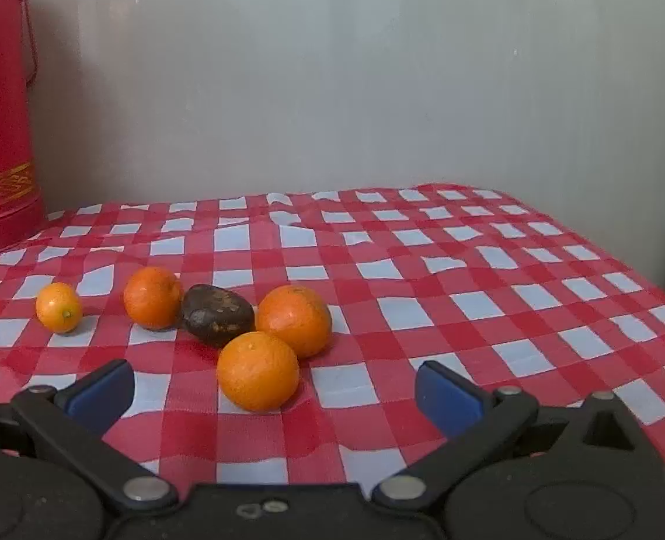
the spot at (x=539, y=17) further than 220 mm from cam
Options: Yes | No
Yes
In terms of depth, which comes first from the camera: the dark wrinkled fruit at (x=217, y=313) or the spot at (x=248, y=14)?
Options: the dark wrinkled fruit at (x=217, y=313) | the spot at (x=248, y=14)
the dark wrinkled fruit at (x=217, y=313)
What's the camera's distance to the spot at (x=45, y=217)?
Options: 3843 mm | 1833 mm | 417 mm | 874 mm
417 mm
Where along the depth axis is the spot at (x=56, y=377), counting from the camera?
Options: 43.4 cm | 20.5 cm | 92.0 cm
20.5 cm
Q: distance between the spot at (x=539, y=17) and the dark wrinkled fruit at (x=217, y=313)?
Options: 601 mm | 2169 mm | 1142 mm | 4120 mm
601 mm
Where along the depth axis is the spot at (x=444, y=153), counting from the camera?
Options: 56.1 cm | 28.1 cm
56.1 cm
